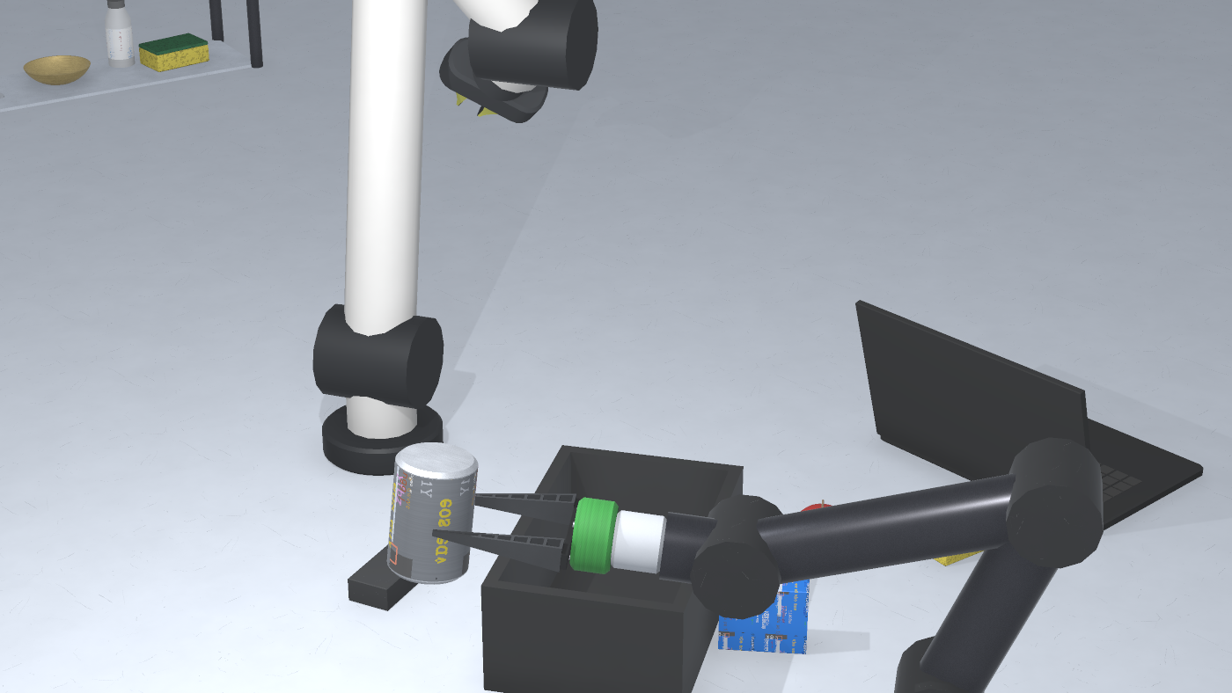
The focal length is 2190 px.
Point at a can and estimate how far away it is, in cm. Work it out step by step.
Pixel: (429, 506)
Opposite edges: (426, 583), (438, 443)
Apparent size = √((438 - 426)² + (583 - 443)²) = 141 px
Physical size ≈ 12.5 cm
Depth = focal length · physical size / apparent size = 2190 · 12.5 / 141 = 194.1 cm
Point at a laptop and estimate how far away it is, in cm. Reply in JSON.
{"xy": [997, 413], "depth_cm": 244.0}
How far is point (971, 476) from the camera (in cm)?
254.1
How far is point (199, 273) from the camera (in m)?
3.10
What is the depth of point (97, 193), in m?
3.38
